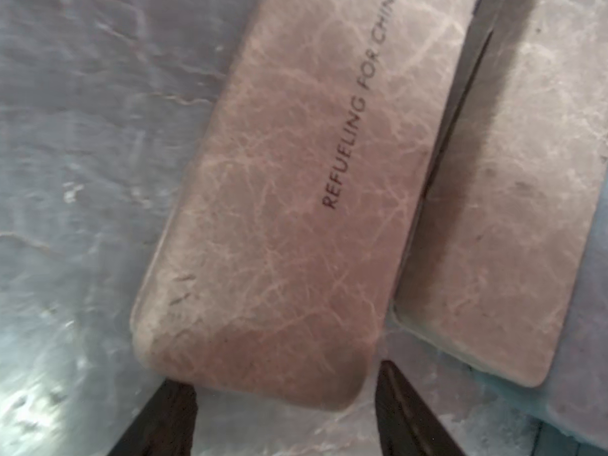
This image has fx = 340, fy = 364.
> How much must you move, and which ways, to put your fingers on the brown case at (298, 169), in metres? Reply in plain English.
Approximately 0.003 m to the right, 0.054 m up and 0.019 m forward.
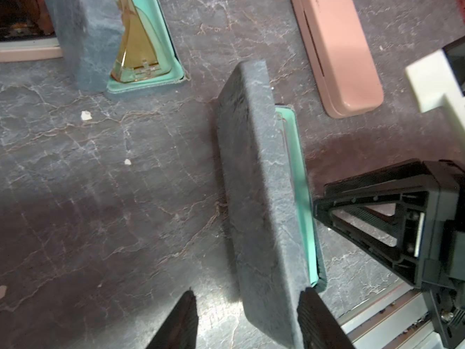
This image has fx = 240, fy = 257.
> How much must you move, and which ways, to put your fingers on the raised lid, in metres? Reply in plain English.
Approximately 0.003 m to the right, 0.008 m up and 0.059 m forward.
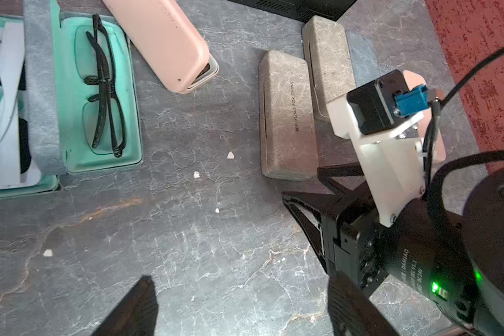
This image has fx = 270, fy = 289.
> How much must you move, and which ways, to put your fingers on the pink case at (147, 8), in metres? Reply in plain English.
Approximately 0.096 m to the left, 0.074 m up and 0.229 m forward.
